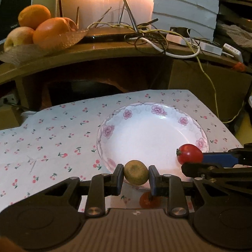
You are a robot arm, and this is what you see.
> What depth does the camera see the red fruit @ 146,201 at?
15.5 cm.
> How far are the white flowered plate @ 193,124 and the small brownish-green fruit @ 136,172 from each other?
16.9 cm.
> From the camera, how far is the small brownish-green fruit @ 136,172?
13.0 cm.
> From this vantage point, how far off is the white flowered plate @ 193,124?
24.6 cm.
